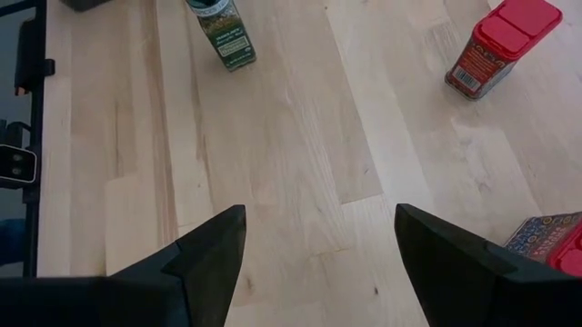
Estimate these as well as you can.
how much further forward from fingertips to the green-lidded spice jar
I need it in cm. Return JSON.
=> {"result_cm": 25.5}
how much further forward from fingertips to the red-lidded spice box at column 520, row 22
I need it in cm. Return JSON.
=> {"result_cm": 18.7}
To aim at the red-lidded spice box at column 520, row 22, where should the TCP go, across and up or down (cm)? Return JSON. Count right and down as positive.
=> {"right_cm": 19.0, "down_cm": -8.3}
